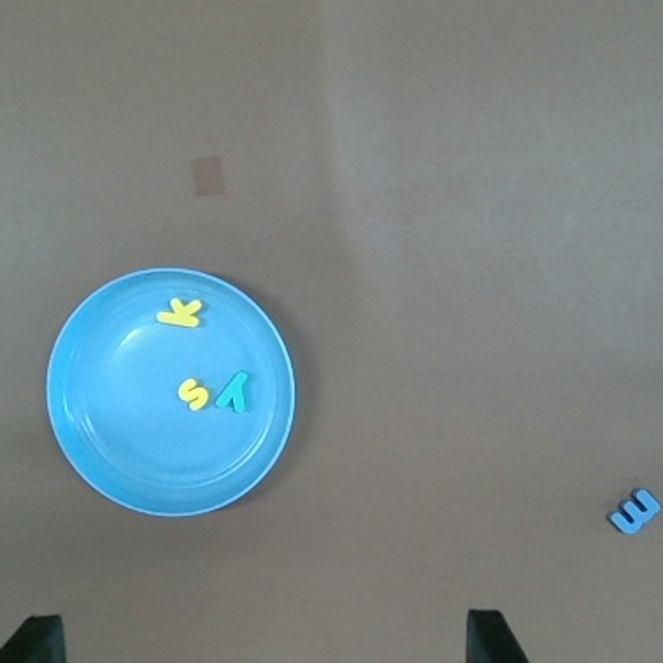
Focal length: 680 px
<question>In the wrist view, how should the gripper be shifted to sit in line with the blue plate located at <121, 395>? Give it in cm.</question>
<answer>left by 14.7 cm, up by 0.6 cm</answer>
<question>The blue plate located at <121, 395>: how far in front of the fingers, along the direction the hand points? Give it in cm.</question>
<answer>39.7 cm</answer>
